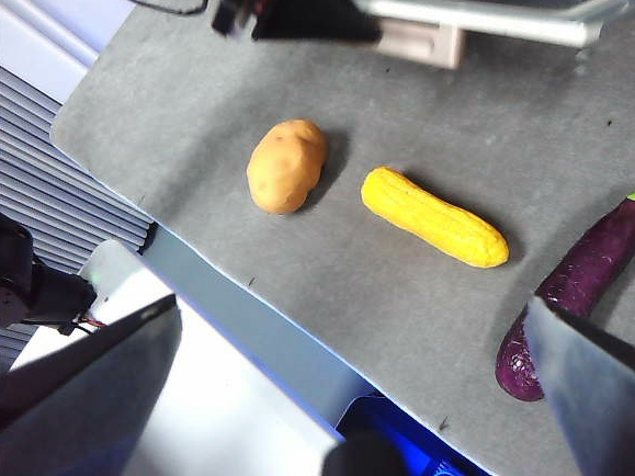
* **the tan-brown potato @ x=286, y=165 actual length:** 9 centimetres
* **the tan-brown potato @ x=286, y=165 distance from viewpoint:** 43 centimetres
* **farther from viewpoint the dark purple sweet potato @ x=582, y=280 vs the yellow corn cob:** the yellow corn cob
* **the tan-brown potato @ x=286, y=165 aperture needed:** 6 centimetres
